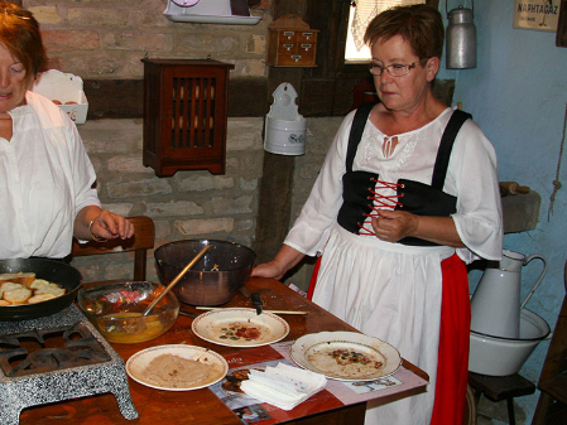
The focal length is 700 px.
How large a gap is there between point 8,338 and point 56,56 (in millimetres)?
1859

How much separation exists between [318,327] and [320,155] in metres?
1.91

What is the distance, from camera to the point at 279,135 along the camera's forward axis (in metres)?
3.73

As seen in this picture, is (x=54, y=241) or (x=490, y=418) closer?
(x=54, y=241)

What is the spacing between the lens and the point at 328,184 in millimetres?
2764

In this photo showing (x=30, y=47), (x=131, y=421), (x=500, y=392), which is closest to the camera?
(x=131, y=421)

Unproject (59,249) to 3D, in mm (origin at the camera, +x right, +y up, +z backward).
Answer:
(-816, -133, -2498)

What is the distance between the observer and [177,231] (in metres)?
3.77

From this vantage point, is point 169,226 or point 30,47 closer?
point 30,47

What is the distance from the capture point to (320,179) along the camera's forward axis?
110 inches

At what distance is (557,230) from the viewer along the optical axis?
3591 millimetres

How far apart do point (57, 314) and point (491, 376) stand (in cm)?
240

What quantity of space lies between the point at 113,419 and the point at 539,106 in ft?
9.22

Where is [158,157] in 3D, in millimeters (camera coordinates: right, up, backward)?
(-606, 270, -3374)

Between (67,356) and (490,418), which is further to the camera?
(490,418)

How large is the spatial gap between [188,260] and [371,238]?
2.25ft

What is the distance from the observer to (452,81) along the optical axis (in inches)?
165

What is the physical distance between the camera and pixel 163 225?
3.72 meters

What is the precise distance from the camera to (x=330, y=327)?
7.37 feet

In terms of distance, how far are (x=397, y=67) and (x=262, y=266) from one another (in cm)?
86

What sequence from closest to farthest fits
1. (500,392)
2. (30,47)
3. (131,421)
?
1. (131,421)
2. (30,47)
3. (500,392)

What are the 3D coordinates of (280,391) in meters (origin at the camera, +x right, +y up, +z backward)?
(-0.01, -0.46, -1.81)

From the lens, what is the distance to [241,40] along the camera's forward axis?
3664 millimetres
